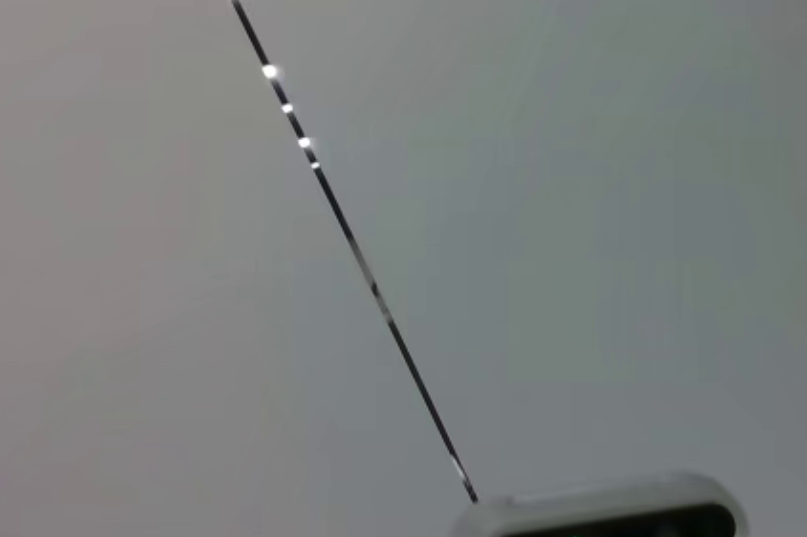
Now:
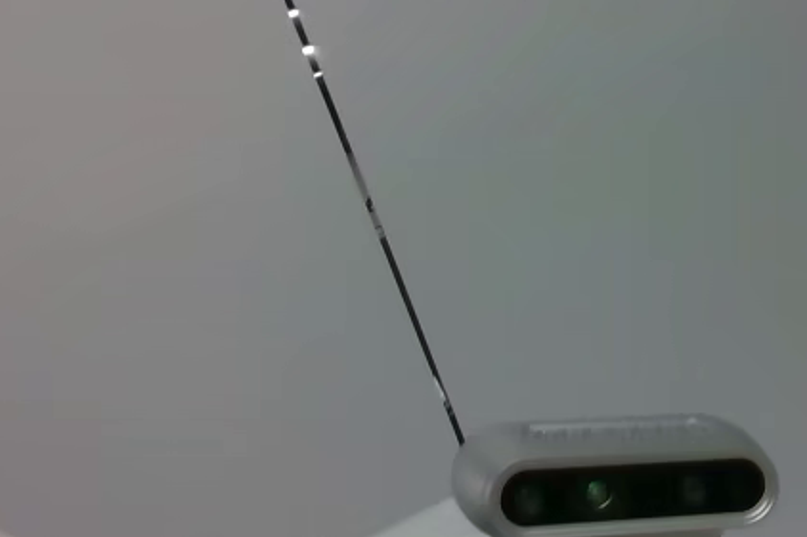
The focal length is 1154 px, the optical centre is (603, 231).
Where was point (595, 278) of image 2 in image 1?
[599, 341]
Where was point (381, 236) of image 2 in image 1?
[388, 319]
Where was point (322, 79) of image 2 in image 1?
[319, 170]
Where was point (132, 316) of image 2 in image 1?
[150, 417]
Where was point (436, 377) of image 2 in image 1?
[454, 457]
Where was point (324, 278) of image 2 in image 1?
[334, 363]
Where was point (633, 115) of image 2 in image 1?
[624, 180]
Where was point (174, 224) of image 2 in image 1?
[185, 323]
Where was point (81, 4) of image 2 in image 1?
[81, 118]
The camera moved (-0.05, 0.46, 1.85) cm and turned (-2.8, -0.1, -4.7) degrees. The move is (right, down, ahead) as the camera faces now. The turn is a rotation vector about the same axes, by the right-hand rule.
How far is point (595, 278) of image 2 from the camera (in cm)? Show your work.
Same point in image 1: (599, 341)
Lens distortion: small
Without the rotation = (599, 341) rotated by (2.8, 0.1, 4.7) degrees = (594, 284)
Parallax in y = 284 - 278 = 6 px, too small to triangulate
Depth ≈ 78.6 cm
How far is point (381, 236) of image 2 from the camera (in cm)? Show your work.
Same point in image 1: (388, 319)
Lens distortion: small
Without the rotation = (388, 319) rotated by (2.8, 0.1, 4.7) degrees = (386, 245)
Parallax in y = 245 - 236 = 9 px, too small to triangulate
Depth ≈ 76.7 cm
